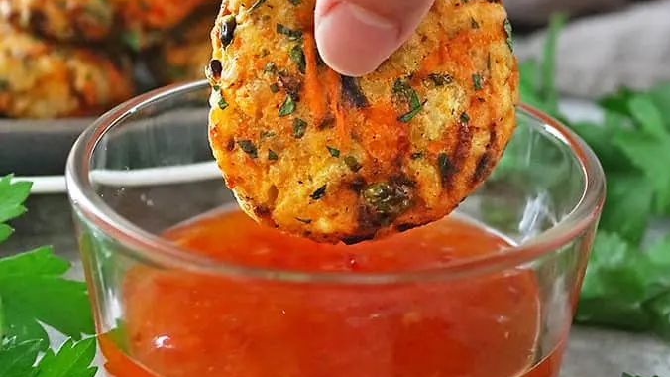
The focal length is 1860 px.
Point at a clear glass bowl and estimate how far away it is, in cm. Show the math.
Position in the image: (327, 314)
Edges: (91, 285), (566, 338)
Span in pixels = √((566 - 91)² + (338 - 285)²) = 478 px
Actual span ≈ 8.8 cm
Distance = focal length · actual span / span in pixels = 1860 · 8.8 / 478 = 34.2 cm
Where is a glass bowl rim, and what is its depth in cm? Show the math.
Position in the image: (216, 267)
Edges: (70, 197), (594, 222)
Span in pixels = √((594 - 70)² + (222 - 197)²) = 525 px
Actual span ≈ 9.6 cm
Distance = focal length · actual span / span in pixels = 1860 · 9.6 / 525 = 34.0 cm
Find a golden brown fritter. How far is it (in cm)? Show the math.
Position in the image: (354, 121)
Edges: (208, 75), (512, 131)
Span in pixels = √((512 - 208)² + (131 - 75)²) = 309 px
Actual span ≈ 5.6 cm
Distance = focal length · actual span / span in pixels = 1860 · 5.6 / 309 = 33.7 cm
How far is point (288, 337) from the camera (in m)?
0.34
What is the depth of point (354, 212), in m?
0.34
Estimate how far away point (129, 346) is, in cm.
34.7
